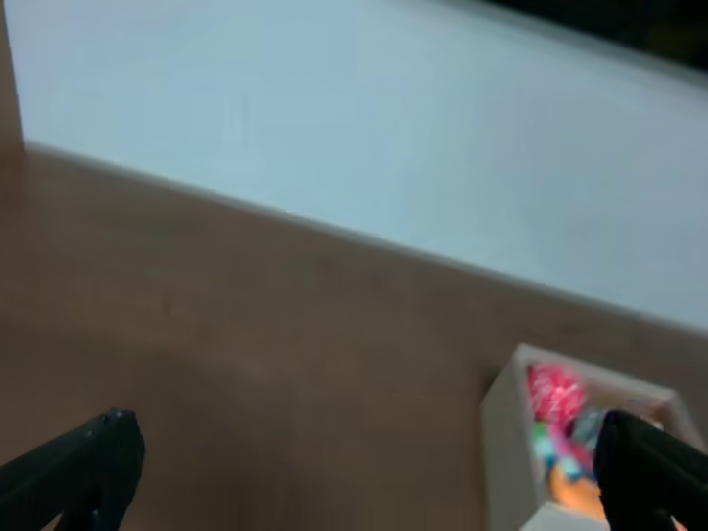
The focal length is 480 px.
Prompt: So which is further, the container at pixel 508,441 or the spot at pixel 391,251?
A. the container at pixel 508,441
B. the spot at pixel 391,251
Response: B. the spot at pixel 391,251

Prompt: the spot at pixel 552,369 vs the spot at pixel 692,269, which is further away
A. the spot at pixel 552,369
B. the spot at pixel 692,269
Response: B. the spot at pixel 692,269

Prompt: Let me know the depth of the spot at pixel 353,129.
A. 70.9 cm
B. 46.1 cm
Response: A. 70.9 cm

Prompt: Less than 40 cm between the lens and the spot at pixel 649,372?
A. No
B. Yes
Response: A. No

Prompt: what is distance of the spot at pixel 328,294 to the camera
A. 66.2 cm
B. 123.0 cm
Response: A. 66.2 cm

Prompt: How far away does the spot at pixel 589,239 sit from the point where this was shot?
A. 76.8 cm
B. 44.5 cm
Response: A. 76.8 cm

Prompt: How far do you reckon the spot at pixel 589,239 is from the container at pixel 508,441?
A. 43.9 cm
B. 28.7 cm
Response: A. 43.9 cm

